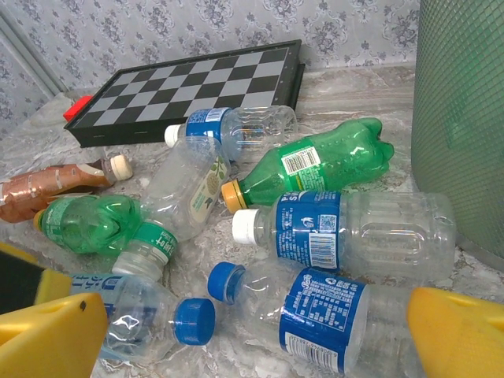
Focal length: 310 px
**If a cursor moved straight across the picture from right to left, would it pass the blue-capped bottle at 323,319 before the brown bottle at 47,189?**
yes

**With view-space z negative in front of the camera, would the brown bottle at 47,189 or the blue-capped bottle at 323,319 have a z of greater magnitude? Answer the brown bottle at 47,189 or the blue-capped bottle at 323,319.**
the brown bottle

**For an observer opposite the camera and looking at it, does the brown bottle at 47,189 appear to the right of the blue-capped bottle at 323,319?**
yes

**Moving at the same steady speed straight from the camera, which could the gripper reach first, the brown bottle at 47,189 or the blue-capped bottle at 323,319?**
the blue-capped bottle

